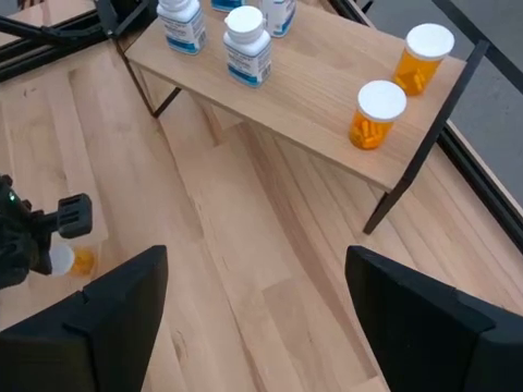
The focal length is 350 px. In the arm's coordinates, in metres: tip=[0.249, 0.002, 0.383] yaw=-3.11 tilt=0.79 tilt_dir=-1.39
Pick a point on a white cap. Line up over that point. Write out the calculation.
White cap: at (380, 94)
Spot straight below the gripper: (278, 332)
Offset right in the picture ~ 0.112 m
Offset up in the picture ~ 0.203 m
Picture right, in the arm's axes = (cos(yaw), sin(yaw)) = (cos(-3.11), sin(-3.11)) = (-1.000, -0.032)
Picture up, in the arm's axes = (-sin(yaw), cos(yaw)) = (0.032, -1.000)
Move = offset right * picture right + offset up * picture up = 0.112 * (-1.000, -0.032) + 0.203 * (0.032, -1.000) = (-0.106, -0.207) m
Goal = tip + move = (0.249, 0.002) + (-0.106, -0.207) = (0.143, -0.205) m
Distance to move = sqrt((-0.106)**2 + (-0.207)**2) = 0.233 m
Lined up before the move (within 0.02 m)? 0.233 >= 0.02, so no
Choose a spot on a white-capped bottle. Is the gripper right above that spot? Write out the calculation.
White-capped bottle: at (277, 22)
Spot straight below the gripper: (278, 332)
Offset right in the picture ~ 0.021 m
Offset up in the picture ~ 0.357 m
Picture right, in the arm's axes = (cos(yaw), sin(yaw)) = (cos(-3.11), sin(-3.11)) = (-1.000, -0.032)
Picture up, in the arm's axes = (-sin(yaw), cos(yaw)) = (0.032, -1.000)
Move = offset right * picture right + offset up * picture up = 0.021 * (-1.000, -0.032) + 0.357 * (0.032, -1.000) = (-0.010, -0.358) m
Goal = tip + move = (0.249, 0.002) + (-0.010, -0.358) = (0.239, -0.356) m
Distance to move = sqrt((-0.010)**2 + (-0.358)**2) = 0.358 m
Lined up (within 0.02 m)? 0.358 >= 0.02, so no
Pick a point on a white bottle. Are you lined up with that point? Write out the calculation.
White bottle: at (245, 37)
Spot straight below the gripper: (278, 332)
Offset right in the picture ~ -0.016 m
Offset up in the picture ~ 0.283 m
Picture right, in the arm's axes = (cos(yaw), sin(yaw)) = (cos(-3.11), sin(-3.11)) = (-1.000, -0.032)
Picture up, in the arm's axes = (-sin(yaw), cos(yaw)) = (0.032, -1.000)
Move = offset right * picture right + offset up * picture up = -0.016 * (-1.000, -0.032) + 0.283 * (0.032, -1.000) = (0.025, -0.282) m
Goal = tip + move = (0.249, 0.002) + (0.025, -0.282) = (0.274, -0.280) m
Distance to move = sqrt(0.025**2 + (-0.282)**2) = 0.283 m
Lined up (within 0.02 m)? 0.283 >= 0.02, so no
